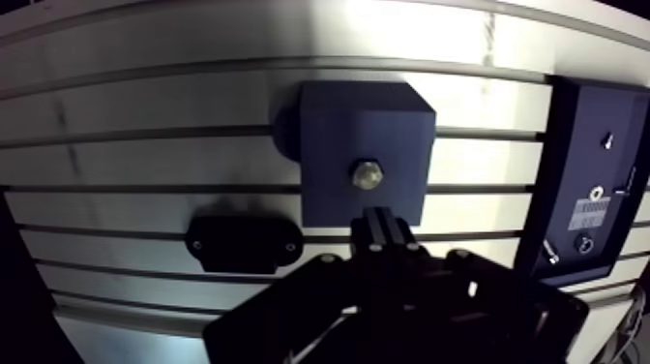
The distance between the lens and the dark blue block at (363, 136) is 20 centimeters.
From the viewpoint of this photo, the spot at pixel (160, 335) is 38 centimeters away.
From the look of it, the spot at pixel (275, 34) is 24 centimeters from the camera.
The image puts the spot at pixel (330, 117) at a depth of 19 centimeters.
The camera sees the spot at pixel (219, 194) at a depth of 30 centimeters.
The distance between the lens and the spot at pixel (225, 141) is 28 centimeters.
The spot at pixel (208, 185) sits 30 centimeters from the camera.
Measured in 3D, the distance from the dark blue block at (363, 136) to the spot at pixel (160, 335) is 33 centimeters.
